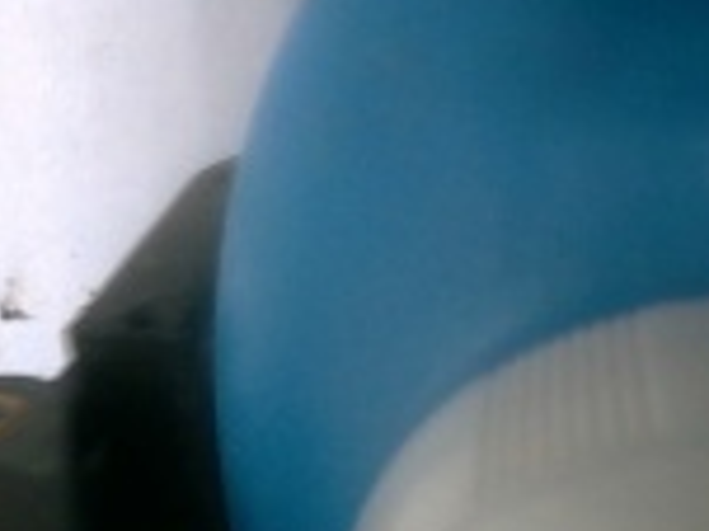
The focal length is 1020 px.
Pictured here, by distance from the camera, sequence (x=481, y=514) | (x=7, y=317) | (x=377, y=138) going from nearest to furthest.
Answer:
(x=481, y=514)
(x=377, y=138)
(x=7, y=317)

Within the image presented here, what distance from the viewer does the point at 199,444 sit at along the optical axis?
0.321 feet

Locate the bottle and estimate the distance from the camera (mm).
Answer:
(678, 204), 73 mm

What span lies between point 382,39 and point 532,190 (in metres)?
0.018

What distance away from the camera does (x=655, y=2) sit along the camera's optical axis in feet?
0.242

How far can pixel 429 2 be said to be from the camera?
0.080 metres

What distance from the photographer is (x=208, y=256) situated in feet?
0.344

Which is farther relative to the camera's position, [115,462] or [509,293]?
[115,462]

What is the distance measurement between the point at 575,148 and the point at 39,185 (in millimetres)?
225

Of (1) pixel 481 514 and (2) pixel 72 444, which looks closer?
(1) pixel 481 514

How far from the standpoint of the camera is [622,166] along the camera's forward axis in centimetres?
7.4

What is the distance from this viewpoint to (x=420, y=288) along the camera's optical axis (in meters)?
0.079

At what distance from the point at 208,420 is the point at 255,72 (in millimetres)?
167

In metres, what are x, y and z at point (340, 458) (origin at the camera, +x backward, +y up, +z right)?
(-0.083, -0.015, -0.001)

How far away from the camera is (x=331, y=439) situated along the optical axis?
0.083 m

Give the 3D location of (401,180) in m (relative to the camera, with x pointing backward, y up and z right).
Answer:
(-0.080, 0.007, 0.004)

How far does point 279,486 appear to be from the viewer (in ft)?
0.287

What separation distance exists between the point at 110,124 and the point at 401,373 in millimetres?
202
